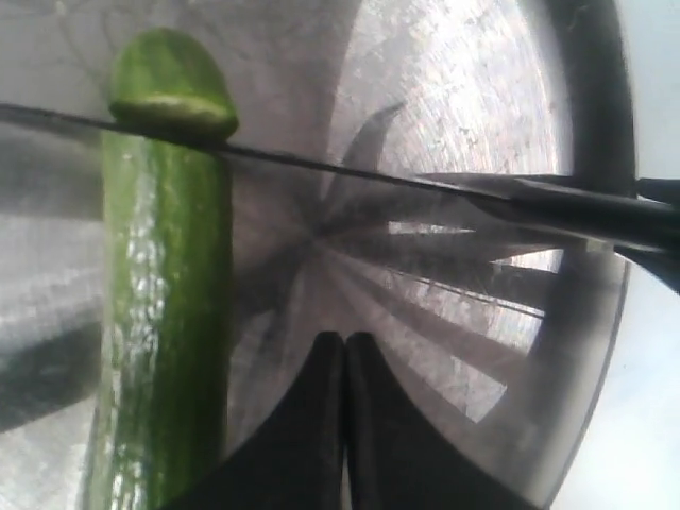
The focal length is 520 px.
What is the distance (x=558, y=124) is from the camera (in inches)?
7.25

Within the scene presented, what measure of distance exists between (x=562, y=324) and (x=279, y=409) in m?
0.142

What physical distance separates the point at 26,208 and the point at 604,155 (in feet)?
0.611

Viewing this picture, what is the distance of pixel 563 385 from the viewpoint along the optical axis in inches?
7.72

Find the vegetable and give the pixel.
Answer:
(160, 320)

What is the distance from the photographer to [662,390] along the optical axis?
0.232m

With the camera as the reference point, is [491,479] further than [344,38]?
No

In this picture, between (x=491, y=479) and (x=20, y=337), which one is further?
(x=20, y=337)

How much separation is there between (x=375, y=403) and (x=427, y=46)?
4.35 inches

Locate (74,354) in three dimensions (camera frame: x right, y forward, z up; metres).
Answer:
(-0.057, 0.114, -0.026)

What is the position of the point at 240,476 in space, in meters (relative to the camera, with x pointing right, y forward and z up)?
(-0.012, 0.066, -0.030)

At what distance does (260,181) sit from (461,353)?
87mm

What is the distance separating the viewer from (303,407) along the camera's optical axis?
0.276 feet

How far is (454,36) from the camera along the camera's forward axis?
16.0 centimetres

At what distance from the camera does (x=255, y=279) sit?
0.434 ft

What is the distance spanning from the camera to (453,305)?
0.166m

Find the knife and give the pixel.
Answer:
(553, 205)

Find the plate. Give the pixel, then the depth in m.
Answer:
[478, 86], 0.166 m

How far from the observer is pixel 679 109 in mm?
216

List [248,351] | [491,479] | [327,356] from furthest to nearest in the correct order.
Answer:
[248,351] > [327,356] > [491,479]
